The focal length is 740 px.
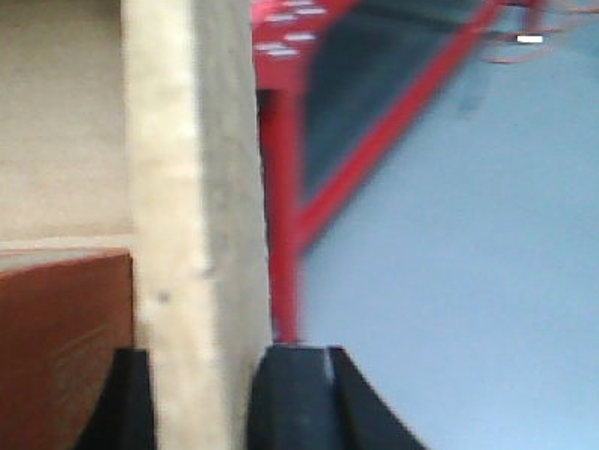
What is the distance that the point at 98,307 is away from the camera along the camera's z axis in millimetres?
172

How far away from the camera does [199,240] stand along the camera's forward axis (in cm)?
7.5

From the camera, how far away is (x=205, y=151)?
7.8cm

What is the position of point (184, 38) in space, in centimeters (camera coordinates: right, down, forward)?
(-1.2, -1.9, 7.4)

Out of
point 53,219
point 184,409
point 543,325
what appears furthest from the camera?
point 543,325

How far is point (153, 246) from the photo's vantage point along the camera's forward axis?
0.075 meters

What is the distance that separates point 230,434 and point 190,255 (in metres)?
0.018

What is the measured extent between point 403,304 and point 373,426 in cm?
105.3

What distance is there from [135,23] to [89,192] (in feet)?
0.644

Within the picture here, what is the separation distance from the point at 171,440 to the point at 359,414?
0.026 metres

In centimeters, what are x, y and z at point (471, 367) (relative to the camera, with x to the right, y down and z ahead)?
(25.2, 21.1, 114.6)

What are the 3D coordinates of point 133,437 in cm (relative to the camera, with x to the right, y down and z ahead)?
(-1.9, 2.4, 8.5)

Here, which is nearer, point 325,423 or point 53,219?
point 325,423

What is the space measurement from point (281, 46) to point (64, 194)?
709 millimetres

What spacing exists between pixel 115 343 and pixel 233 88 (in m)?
0.104

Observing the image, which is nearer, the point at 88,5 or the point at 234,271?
the point at 234,271

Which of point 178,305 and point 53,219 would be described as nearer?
point 178,305

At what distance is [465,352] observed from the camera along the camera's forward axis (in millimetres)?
1137

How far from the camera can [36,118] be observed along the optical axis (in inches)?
10.36

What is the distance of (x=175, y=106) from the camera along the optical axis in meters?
0.075

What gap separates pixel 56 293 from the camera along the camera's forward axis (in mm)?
144

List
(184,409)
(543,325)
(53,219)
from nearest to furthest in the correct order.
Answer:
(184,409)
(53,219)
(543,325)

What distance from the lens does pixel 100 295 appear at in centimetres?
17.4
